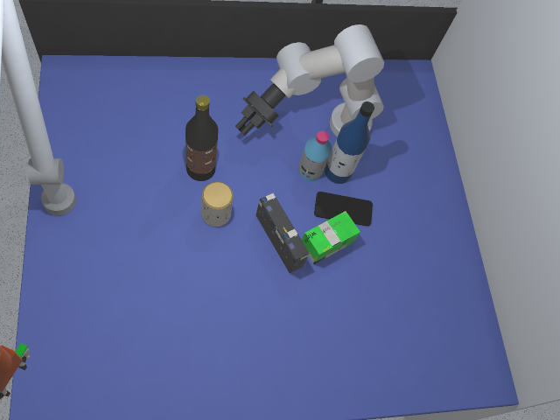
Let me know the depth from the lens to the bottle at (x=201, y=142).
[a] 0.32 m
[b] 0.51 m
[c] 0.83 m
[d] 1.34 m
d
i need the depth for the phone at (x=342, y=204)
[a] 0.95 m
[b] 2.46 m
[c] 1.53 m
c
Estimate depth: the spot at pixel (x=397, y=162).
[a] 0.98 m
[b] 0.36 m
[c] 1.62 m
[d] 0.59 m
c
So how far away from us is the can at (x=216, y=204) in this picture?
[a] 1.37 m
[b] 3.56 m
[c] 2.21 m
a
